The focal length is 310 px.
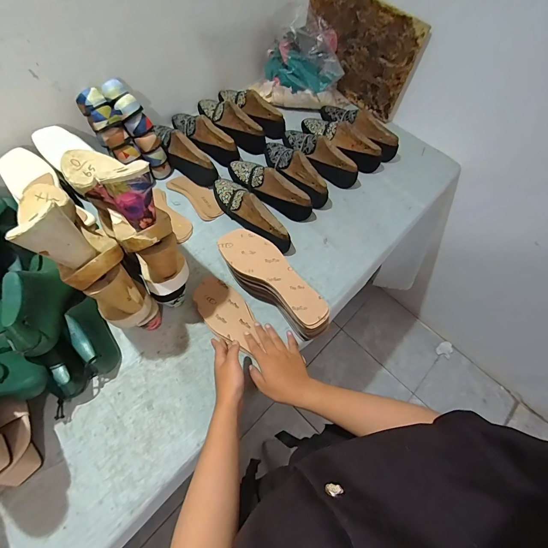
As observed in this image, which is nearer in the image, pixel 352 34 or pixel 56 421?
pixel 56 421

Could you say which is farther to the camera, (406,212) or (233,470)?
(406,212)

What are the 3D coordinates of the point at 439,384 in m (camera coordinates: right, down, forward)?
(0.706, 0.472, 1.308)

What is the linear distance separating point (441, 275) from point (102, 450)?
118.2 cm

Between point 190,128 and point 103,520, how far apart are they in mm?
829

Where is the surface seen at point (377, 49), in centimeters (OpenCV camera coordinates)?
(27.5, -59.9, 81.6)

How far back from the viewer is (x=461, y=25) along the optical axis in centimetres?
63.0

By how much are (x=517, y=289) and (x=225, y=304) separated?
2.726ft

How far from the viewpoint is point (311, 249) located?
0.719 meters

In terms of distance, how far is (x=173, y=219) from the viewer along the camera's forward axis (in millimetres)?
715

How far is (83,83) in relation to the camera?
25.92 inches

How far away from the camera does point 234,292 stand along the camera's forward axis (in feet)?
2.084

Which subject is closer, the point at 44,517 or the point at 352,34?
the point at 44,517

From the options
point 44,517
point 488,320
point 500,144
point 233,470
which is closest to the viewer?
point 233,470

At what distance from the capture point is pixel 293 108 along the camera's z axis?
36.19 inches

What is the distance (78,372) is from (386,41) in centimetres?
101.4

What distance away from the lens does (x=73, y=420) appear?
1.724ft

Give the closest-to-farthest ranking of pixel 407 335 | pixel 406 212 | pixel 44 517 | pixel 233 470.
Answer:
pixel 233 470, pixel 44 517, pixel 406 212, pixel 407 335

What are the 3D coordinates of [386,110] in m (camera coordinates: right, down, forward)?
(0.333, -0.486, 0.909)

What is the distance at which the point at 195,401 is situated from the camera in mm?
545

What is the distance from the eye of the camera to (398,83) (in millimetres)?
836

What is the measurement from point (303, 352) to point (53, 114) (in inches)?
45.49

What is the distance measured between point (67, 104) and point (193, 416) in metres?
0.694
